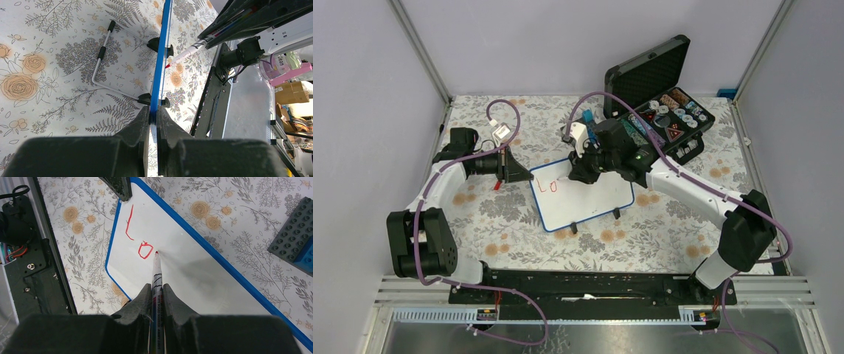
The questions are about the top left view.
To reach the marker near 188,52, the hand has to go right.
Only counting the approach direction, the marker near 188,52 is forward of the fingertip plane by 77 millimeters.
